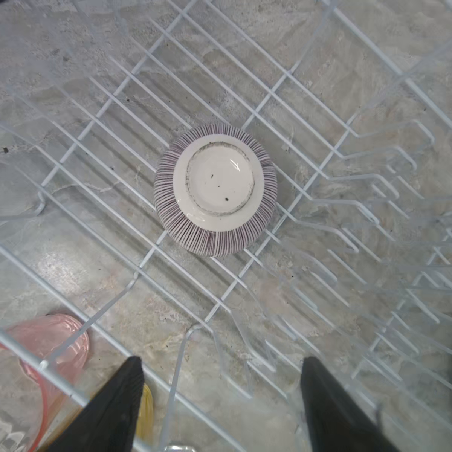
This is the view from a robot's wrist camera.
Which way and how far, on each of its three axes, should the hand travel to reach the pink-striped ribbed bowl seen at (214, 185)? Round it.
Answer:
Left: 0 centimeters; up: 3 centimeters; forward: 11 centimeters.
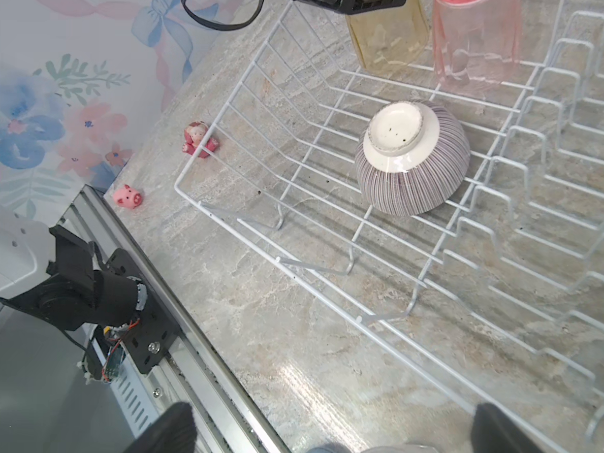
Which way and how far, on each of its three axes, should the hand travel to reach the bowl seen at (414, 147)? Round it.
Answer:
Right: 7 centimeters; up: 1 centimeter; forward: 23 centimeters.
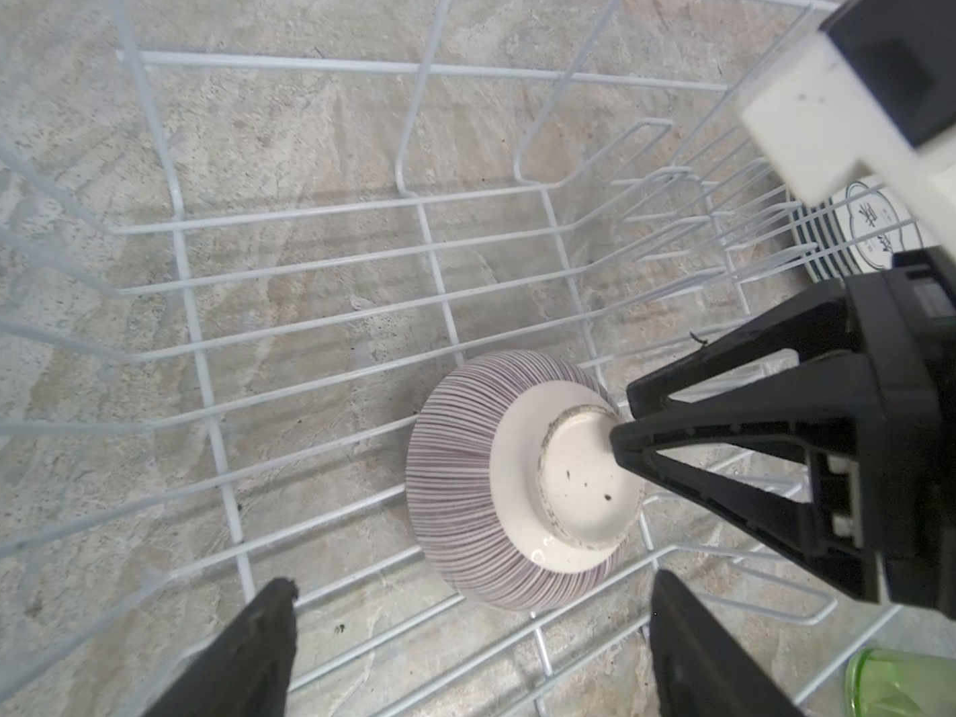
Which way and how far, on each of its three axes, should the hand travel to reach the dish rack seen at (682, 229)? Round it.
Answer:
Right: 17 centimeters; up: 0 centimeters; forward: 28 centimeters.
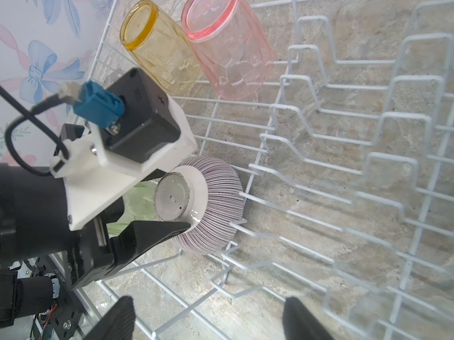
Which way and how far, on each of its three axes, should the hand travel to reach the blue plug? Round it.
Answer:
Left: 4 centimeters; up: 7 centimeters; forward: 4 centimeters.
